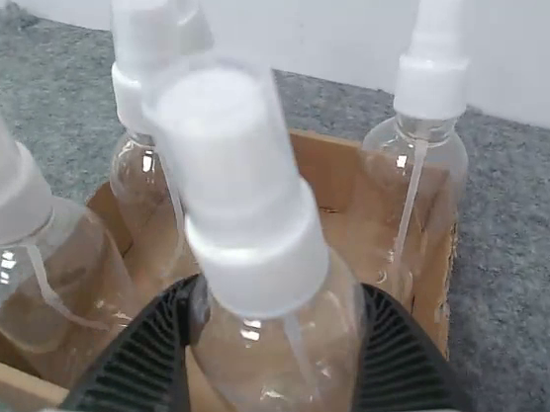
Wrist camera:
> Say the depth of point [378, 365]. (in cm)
I'd estimate 9.1 cm.
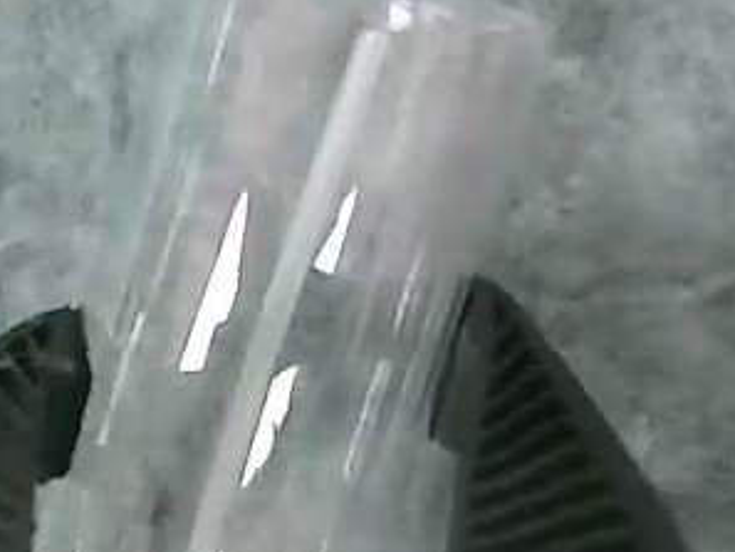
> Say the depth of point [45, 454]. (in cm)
I'd estimate 11.5 cm.
